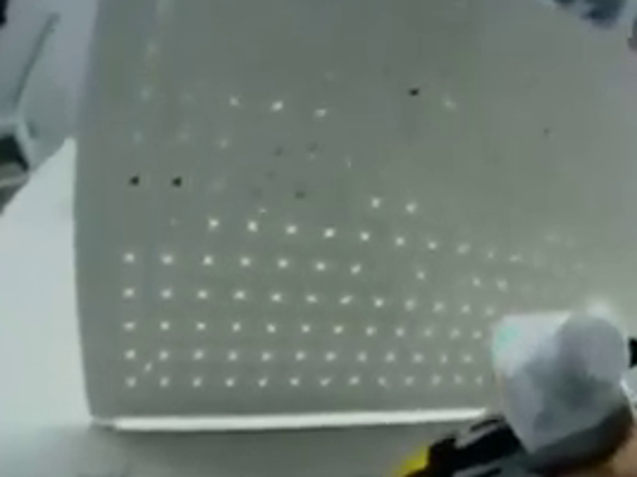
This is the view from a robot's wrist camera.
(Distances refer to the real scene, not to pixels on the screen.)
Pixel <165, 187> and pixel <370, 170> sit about 13cm from each other.
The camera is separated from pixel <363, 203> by 34cm.
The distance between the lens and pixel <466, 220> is 36cm.
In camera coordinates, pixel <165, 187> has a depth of 30cm.
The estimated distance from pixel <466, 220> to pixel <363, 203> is 8cm.
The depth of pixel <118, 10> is 25cm.
